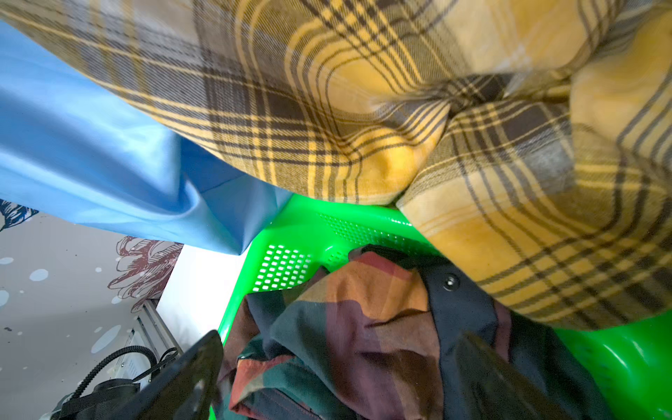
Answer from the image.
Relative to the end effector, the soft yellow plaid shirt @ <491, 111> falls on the right.
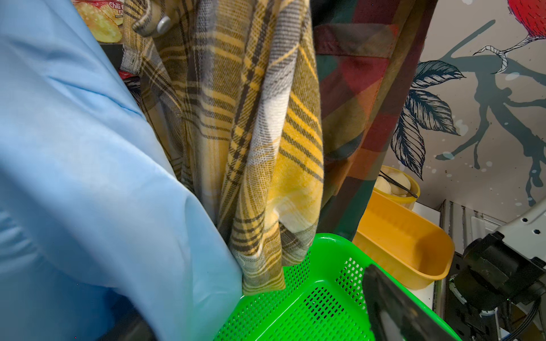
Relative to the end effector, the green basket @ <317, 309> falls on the right.
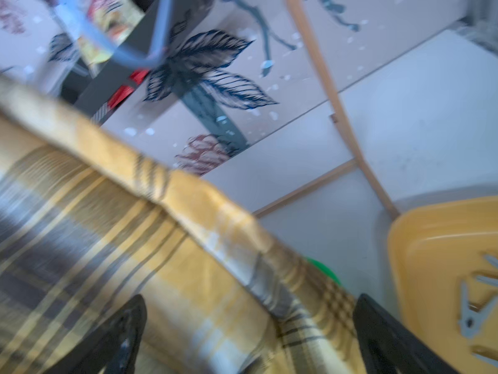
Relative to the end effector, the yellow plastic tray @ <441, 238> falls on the right.
